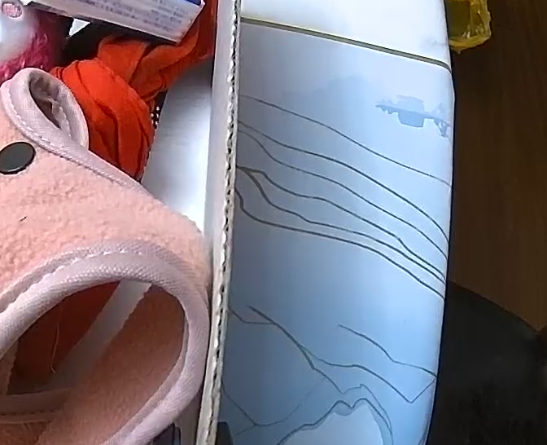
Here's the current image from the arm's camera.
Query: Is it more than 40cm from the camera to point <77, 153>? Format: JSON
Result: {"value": false}
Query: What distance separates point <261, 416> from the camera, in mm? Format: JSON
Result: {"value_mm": 206}
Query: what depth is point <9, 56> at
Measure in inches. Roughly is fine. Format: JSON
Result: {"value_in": 8}
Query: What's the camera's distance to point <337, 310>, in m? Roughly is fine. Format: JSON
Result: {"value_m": 0.23}
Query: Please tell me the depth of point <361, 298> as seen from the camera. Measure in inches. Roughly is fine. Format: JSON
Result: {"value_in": 9}
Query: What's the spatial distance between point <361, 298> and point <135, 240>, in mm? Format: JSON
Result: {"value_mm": 137}
